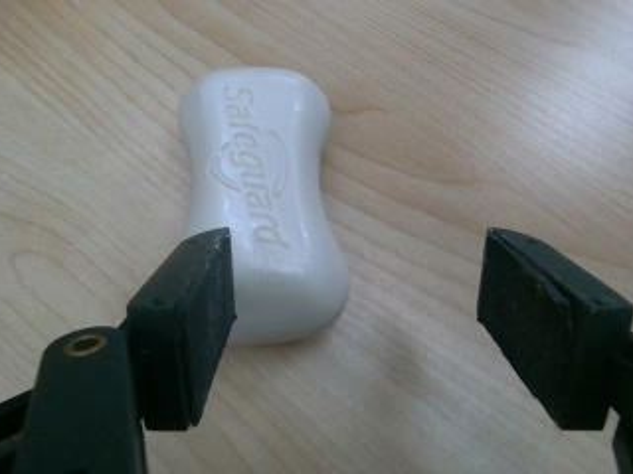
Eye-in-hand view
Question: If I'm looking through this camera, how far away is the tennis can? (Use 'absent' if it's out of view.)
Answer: absent

Question: Out of point (121, 149) and point (52, 301), which is closer in?
Answer: point (52, 301)

Question: Estimate the distance between the camera and point (610, 241).
Answer: 6.1 in

Question: Find the distance between the soap bar and the camera. (Use 'absent' if it's out of view.)
Answer: 4.7 in

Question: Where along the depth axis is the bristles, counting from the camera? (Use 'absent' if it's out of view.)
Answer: absent

